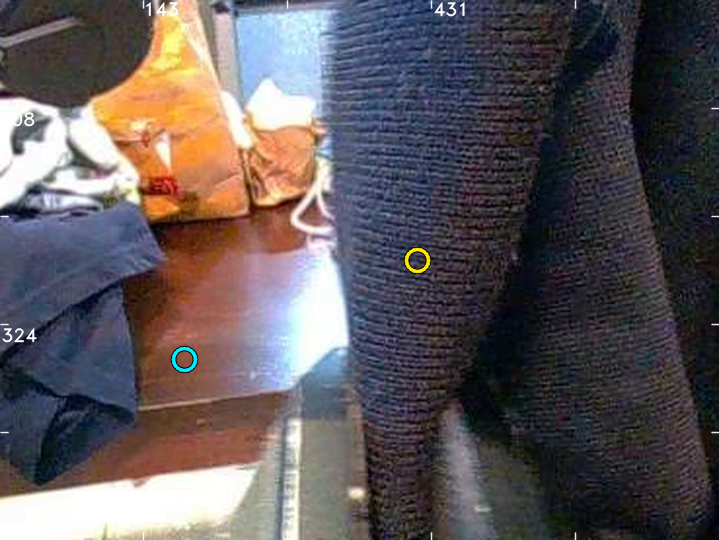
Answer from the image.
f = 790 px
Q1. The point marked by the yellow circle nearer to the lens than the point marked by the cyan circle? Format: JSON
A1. {"value": true}

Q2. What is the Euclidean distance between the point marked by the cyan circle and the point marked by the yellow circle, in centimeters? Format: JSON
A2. {"value_cm": 58.6}

